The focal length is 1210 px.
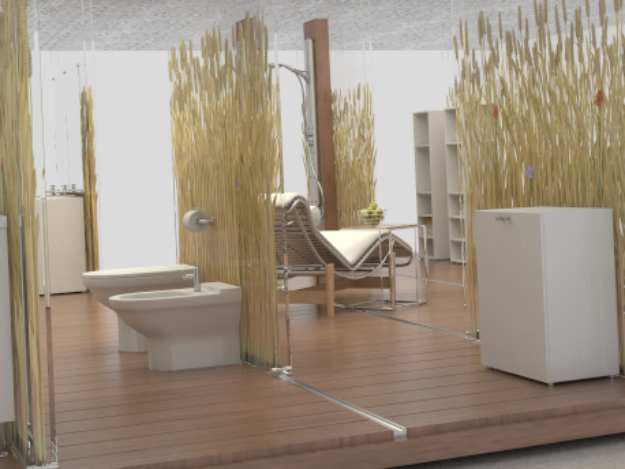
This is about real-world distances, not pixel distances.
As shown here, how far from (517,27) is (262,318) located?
186cm

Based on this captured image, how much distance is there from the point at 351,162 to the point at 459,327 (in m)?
4.50

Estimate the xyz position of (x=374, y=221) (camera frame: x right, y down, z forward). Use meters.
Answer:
(0.42, -0.09, 8.11)

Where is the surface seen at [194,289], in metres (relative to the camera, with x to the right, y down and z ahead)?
(-0.59, 0.27, 6.15)

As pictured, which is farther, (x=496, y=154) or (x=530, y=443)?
(x=496, y=154)

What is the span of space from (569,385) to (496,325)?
1.64ft

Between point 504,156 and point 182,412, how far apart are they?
213 centimetres

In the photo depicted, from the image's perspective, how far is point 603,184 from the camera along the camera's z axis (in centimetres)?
518

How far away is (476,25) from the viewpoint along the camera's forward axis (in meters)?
6.18

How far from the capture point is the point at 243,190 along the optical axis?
5925 millimetres

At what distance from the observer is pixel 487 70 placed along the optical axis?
6097mm

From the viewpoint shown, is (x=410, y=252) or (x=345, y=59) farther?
(x=345, y=59)

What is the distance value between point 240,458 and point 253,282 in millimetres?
1738

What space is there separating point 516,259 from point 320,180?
6.59 metres

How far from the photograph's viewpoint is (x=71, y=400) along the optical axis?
534cm

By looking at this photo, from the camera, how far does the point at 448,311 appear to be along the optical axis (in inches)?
306

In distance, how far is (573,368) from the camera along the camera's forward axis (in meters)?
5.08

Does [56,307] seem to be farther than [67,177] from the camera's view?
No

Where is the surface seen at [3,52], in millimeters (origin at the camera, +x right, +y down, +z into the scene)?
(-1035, -613, 4104)

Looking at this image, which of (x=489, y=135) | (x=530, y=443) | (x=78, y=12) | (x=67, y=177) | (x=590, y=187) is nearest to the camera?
(x=530, y=443)

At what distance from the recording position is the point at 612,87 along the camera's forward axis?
5071mm

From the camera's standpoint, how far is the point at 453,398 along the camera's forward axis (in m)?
4.91

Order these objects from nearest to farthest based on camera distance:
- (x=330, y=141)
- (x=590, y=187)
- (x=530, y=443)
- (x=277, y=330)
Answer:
(x=530, y=443) < (x=590, y=187) < (x=277, y=330) < (x=330, y=141)
